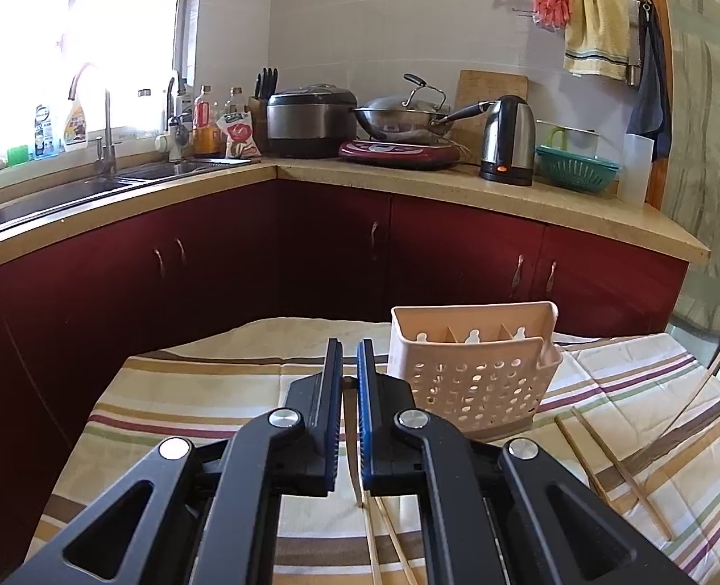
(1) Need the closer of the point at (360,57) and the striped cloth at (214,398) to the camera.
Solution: the striped cloth at (214,398)
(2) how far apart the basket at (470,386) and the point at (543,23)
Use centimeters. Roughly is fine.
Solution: 114 cm
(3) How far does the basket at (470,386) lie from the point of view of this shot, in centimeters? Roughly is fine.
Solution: 31 cm
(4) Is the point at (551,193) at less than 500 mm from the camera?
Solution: no
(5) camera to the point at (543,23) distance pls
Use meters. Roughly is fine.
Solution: 0.75 m
